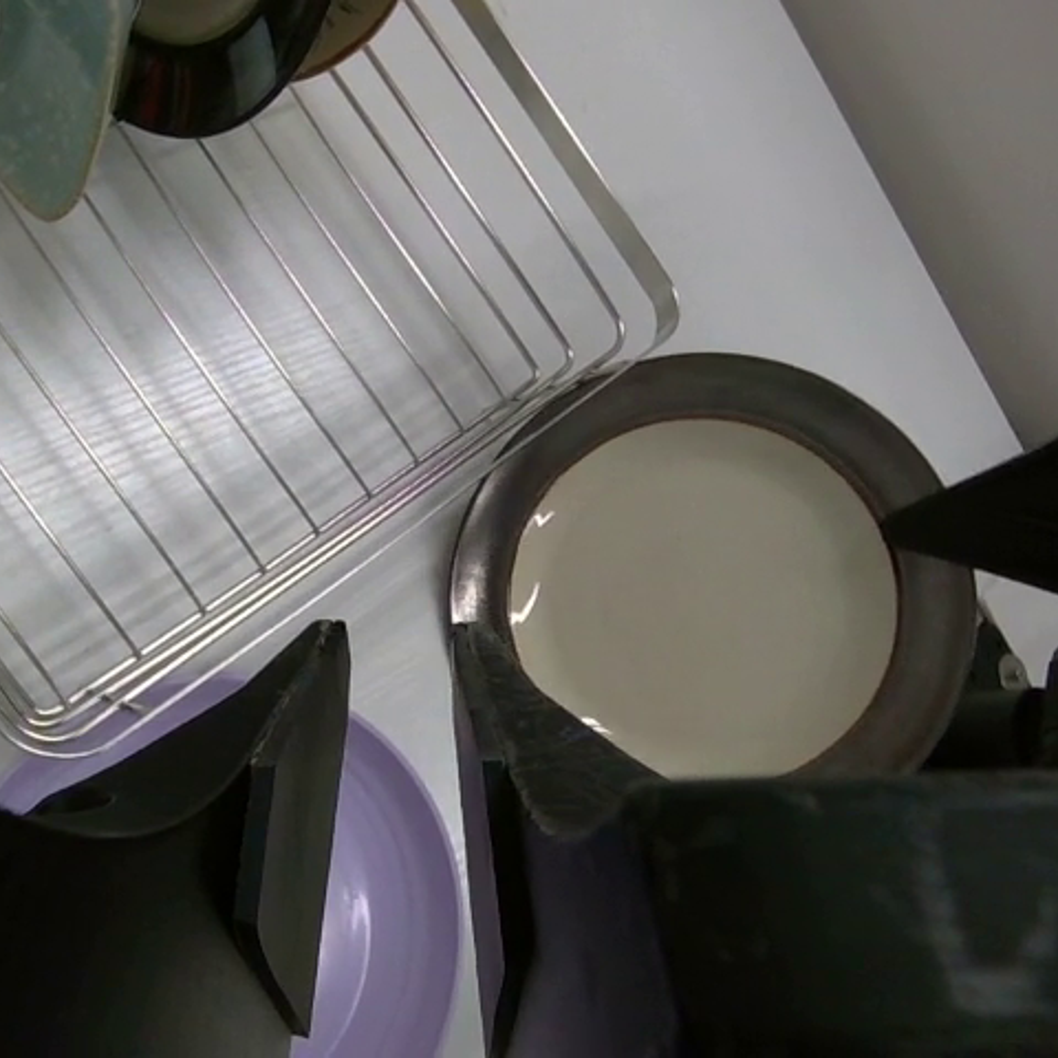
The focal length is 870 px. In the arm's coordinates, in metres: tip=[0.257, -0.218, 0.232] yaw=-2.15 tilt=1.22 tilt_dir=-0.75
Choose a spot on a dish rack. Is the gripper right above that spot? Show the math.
Dish rack: at (159, 397)
Where the gripper would land: (182, 731)
Error right in the image ≈ -0.020 m
Error up in the image ≈ 0.138 m
Image right, in the arm's axes = (cos(yaw), sin(yaw)) = (cos(-2.15), sin(-2.15)) = (-0.547, -0.837)
Image up, in the arm's axes = (-sin(yaw), cos(yaw)) = (0.837, -0.547)
Move = error right * image right + error up * image up = -0.020 * (-0.547, -0.837) + 0.138 * (0.837, -0.547) = (0.126, -0.059) m
New position = tip + move = (0.257, -0.218) + (0.126, -0.059) = (0.383, -0.277) m
Distance to move = sqrt(0.126^2 + (-0.059)^2) = 0.139 m
Lined up (within 0.02 m)? 0.139 >= 0.02, so no
